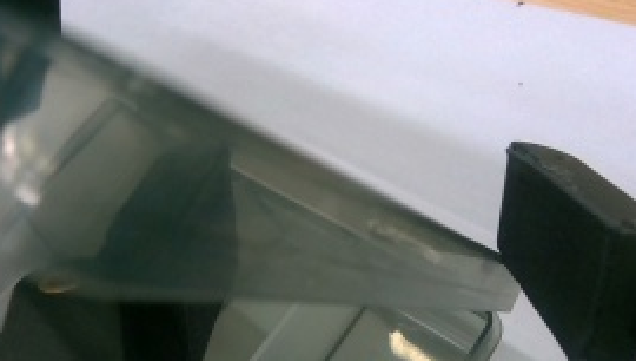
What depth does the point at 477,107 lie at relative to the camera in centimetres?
22.7

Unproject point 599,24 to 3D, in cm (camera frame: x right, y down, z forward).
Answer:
(13.1, -7.2, 23.6)

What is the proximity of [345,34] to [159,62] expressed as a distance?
11.7 centimetres

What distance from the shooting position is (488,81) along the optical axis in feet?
0.77

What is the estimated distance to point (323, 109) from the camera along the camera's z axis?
254 mm

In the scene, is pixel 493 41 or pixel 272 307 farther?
pixel 493 41

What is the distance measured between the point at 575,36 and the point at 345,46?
0.11m

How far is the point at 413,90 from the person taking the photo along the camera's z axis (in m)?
0.24

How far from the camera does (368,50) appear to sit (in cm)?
27.0

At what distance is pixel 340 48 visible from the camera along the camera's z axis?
0.908 feet

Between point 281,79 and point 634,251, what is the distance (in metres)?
0.23

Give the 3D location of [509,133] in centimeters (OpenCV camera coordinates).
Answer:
(8.1, -2.0, 21.5)

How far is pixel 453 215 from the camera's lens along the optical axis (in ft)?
0.65

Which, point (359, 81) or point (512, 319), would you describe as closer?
point (512, 319)

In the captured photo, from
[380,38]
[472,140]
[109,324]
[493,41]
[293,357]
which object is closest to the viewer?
[109,324]

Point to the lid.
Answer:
(222, 220)

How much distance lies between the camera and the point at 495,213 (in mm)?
195

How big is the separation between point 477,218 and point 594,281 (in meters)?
0.12
